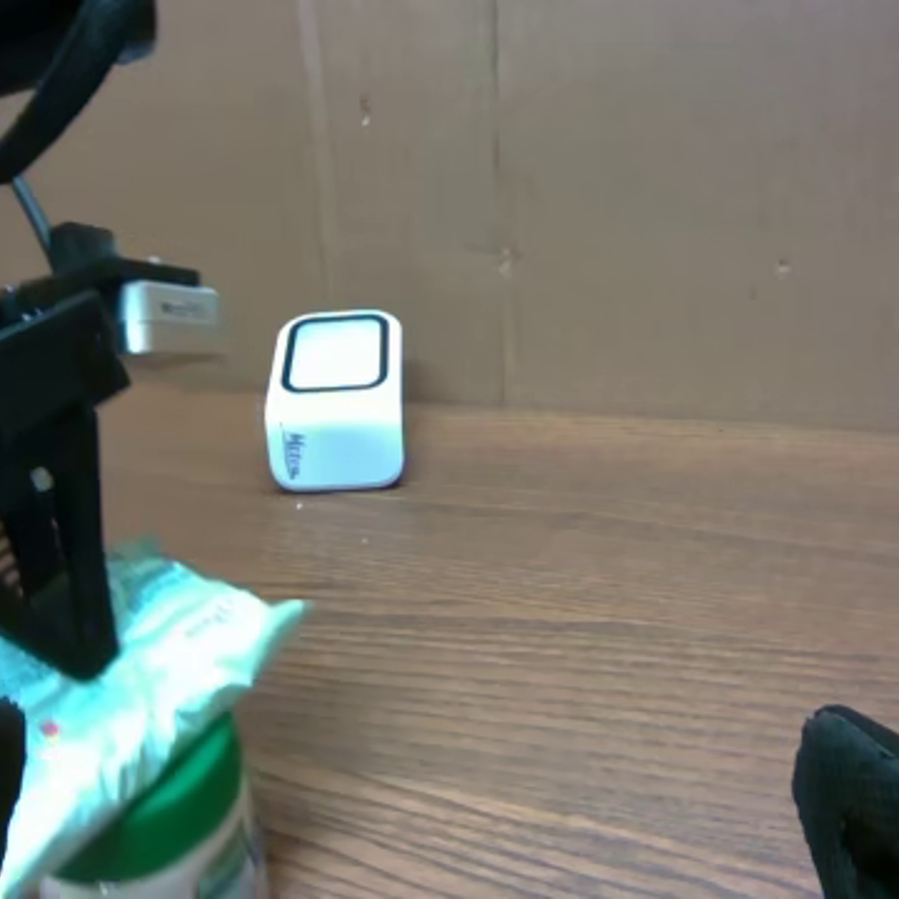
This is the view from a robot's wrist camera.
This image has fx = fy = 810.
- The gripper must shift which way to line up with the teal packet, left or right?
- left
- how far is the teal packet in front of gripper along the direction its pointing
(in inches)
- 5.1 in
